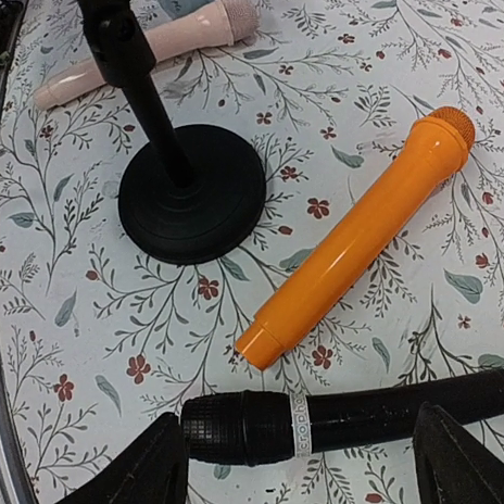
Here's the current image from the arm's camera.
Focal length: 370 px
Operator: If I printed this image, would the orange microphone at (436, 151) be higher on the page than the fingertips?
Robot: yes
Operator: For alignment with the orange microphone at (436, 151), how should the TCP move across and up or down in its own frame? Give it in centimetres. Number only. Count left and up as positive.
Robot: -9.6, 4.2
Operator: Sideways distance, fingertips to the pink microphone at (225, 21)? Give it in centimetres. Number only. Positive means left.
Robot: 6.4
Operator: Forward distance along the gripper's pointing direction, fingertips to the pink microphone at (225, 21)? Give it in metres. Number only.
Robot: 0.285
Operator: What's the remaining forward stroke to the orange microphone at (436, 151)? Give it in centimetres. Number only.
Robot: 17.8
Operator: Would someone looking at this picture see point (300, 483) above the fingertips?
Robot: no
